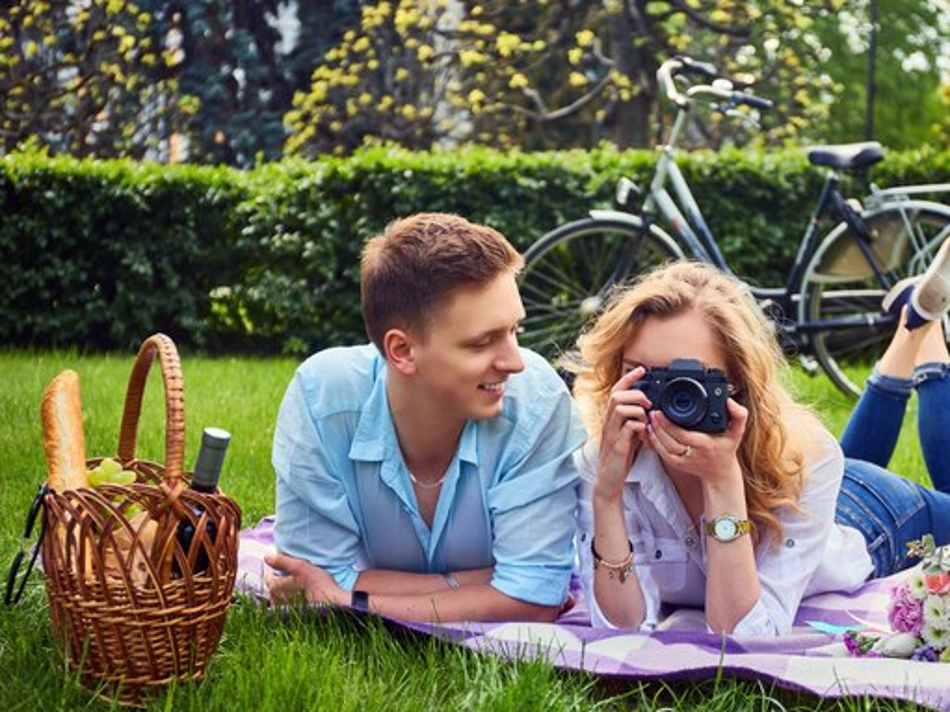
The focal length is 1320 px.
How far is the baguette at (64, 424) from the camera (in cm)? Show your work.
Opposite edges: (60, 372), (71, 490)
Real size ≈ 23.2 cm
Size in pixels = √((71 − 60)² + (490 − 372)²) = 119 px
Depth = focal length × real size / size in pixels = 1320 × 23.2 / 119 = 257.3 cm
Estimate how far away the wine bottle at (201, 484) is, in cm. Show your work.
Opposite edges: (228, 432), (193, 572)
Real size ≈ 25.9 cm
Size in pixels = √((228 − 193)² + (572 − 432)²) = 144 px
Depth = focal length × real size / size in pixels = 1320 × 25.9 / 144 = 237.4 cm
